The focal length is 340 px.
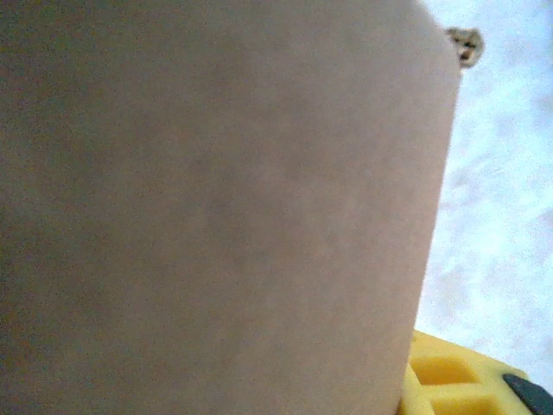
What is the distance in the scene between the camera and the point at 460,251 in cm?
26.4

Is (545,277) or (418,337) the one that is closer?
(418,337)

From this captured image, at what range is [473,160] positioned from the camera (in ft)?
0.835

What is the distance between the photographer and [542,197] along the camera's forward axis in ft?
0.853

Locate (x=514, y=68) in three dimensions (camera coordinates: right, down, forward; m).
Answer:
(0.174, -0.104, 0.246)

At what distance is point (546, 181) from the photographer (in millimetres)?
259

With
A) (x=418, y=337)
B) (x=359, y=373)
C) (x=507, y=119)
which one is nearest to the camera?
(x=359, y=373)

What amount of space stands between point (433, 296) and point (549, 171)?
0.130 m

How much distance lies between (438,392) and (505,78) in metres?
0.269

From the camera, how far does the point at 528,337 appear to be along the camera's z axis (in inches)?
10.85

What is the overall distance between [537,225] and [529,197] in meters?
0.024

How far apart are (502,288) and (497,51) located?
18.1cm

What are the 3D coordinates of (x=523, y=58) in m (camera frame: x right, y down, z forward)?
(0.180, -0.112, 0.246)

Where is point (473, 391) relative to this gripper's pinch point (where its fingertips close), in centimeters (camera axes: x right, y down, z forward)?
(3.3, -0.5, -3.6)

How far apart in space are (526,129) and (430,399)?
271mm

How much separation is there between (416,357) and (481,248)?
23.6cm

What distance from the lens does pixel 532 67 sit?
247mm

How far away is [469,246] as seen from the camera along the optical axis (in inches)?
10.38

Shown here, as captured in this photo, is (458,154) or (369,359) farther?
(458,154)

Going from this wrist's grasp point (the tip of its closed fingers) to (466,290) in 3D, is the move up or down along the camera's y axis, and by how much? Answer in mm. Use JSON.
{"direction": "down", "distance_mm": 28}

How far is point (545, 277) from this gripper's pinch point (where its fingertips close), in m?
0.278

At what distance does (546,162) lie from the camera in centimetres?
25.7

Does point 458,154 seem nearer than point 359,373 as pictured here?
No

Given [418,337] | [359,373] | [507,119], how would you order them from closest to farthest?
1. [359,373]
2. [418,337]
3. [507,119]

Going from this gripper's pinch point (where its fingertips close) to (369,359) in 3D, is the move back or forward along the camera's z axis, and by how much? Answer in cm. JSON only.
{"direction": "back", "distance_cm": 4.6}

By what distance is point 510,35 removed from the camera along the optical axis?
0.798ft

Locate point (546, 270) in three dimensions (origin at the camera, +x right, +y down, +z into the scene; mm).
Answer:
(215, 47, 268)
